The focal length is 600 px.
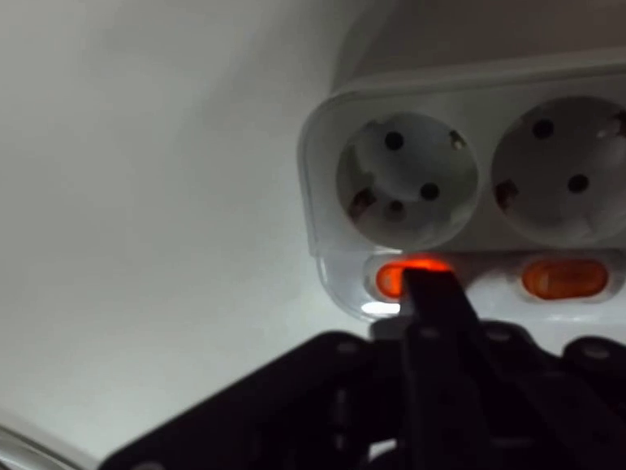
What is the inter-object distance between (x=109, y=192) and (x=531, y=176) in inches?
6.07

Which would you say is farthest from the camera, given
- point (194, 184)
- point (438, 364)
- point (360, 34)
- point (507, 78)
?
point (194, 184)

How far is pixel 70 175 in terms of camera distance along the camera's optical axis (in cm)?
23.3

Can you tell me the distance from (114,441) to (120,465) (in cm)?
21.4

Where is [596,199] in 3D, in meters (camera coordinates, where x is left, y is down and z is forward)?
(-0.079, -0.010, 0.166)

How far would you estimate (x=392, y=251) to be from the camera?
0.17 metres

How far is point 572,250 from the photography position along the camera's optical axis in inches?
6.39

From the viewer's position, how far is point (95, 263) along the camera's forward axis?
0.24m

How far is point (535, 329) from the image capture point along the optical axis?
0.21 meters

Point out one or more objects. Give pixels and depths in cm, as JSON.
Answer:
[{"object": "end switch", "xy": [389, 277], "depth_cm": 17.9}]

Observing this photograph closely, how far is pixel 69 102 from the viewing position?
0.22 meters

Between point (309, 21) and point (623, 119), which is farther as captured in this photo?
point (309, 21)

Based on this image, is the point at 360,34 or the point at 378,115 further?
the point at 360,34

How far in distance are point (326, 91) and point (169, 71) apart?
0.184ft

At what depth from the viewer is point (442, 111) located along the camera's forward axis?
0.518 ft

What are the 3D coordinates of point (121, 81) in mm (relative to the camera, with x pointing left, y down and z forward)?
(68, -55, 215)

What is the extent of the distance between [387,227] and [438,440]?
9.9 cm

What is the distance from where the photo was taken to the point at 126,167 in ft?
0.74
